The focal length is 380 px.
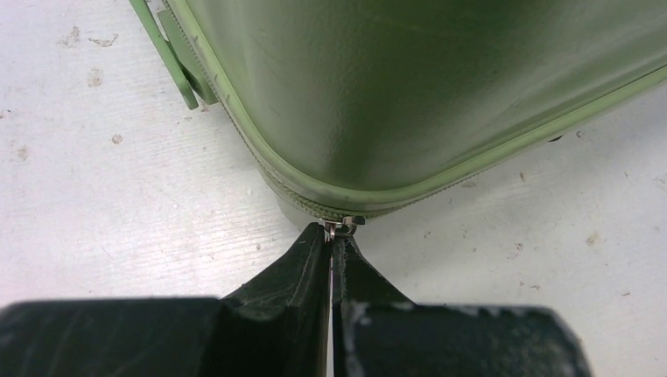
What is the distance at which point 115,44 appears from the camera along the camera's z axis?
0.274 m

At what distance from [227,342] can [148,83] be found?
0.892ft

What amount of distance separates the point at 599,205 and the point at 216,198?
0.274m

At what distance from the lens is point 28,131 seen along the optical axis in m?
0.253

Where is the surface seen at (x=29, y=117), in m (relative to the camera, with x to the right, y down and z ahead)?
(-0.203, -0.048, 0.256)

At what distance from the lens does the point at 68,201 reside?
0.244 meters

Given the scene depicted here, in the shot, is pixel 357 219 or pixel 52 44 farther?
pixel 52 44

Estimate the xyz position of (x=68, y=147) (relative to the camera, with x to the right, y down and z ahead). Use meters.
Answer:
(-0.175, -0.027, 0.253)

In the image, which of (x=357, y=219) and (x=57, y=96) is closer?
(x=357, y=219)

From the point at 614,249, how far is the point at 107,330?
32.1 cm

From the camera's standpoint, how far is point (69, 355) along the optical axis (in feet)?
0.104

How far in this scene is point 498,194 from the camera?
0.268 metres

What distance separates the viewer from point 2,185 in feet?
0.798

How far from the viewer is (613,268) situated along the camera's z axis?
0.854ft

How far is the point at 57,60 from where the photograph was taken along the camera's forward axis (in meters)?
0.267

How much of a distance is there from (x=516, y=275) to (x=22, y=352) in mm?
273

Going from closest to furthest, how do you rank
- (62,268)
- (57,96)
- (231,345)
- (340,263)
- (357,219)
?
(231,345) < (340,263) < (357,219) < (62,268) < (57,96)

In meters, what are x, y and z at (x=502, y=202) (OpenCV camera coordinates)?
(0.121, 0.010, 0.267)

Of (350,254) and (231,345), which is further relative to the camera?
(350,254)

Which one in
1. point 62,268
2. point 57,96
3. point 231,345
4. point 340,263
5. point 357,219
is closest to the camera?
point 231,345

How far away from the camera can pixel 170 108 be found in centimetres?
26.5

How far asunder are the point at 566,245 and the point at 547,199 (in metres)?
0.034

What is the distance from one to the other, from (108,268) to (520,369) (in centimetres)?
26.0
